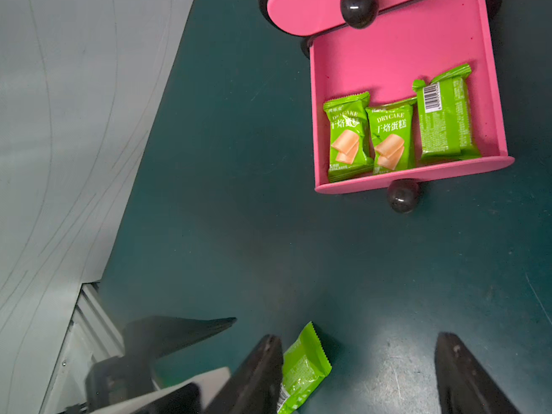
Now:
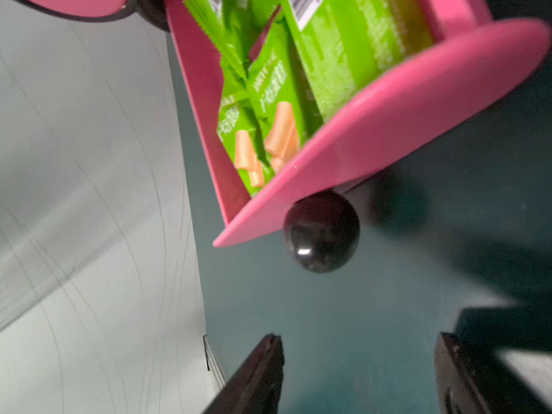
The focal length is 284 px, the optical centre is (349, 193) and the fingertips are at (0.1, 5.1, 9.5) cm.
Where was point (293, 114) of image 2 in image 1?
[403, 143]
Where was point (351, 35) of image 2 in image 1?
[451, 128]
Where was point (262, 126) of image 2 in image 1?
[373, 137]
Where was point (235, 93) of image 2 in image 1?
[358, 112]
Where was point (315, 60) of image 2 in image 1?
[428, 126]
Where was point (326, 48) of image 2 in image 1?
[436, 125]
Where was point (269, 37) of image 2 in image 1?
[403, 107]
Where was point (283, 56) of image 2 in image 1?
[408, 118]
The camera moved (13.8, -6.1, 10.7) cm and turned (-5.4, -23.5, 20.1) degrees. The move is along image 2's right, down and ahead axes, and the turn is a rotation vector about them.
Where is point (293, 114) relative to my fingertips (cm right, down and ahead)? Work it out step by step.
Match in image 1: (403, 143)
Lens distortion: small
Corrected for the turn = (403, 143) rotated by (5.4, 23.5, -20.1) degrees = (511, 62)
Disparity in x = 511 − 293 = 218 px
Pixels from centre = 511 − 349 = 162 px
Depth = (focal length × move right − pixels from centre × move ahead) ÷ disparity = (284 × 13.8 − 162 × 10.7) ÷ 218 = (3919.2 − 1733.4) ÷ 218 = 2185.8 ÷ 218 = 10.0 cm
Right of the camera ≈ -2.0 cm
Down from the camera ≈ -2.6 cm
Offset = (right, down, depth) − fingertips = (-2.0, -2.6, 10.0) − (0.1, 5.1, 9.5) = (-2.1, -7.7, 0.5) cm
If I closed now, would that point be between the fingertips? no
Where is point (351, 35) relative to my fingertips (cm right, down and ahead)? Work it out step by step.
Match in image 1: (451, 128)
Lens distortion: small
Corrected for the turn = (451, 128) rotated by (5.4, 23.5, -20.1) degrees = (573, 12)
Disparity in x = 573 − 351 = 222 px
Pixels from centre = 573 − 349 = 224 px
Depth = (focal length × move right − pixels from centre × move ahead) ÷ disparity = (284 × 13.8 − 224 × 10.7) ÷ 222 = (3919.2 − 2396.8) ÷ 222 = 1522.4 ÷ 222 = 6.9 cm
Right of the camera ≈ 0.1 cm
Down from the camera ≈ -3.6 cm
Offset = (right, down, depth) − fingertips = (0.1, -3.6, 6.9) − (0.1, 5.1, 9.5) = (0.0, -8.7, -2.6) cm
If I closed now, would that point be between the fingertips? no
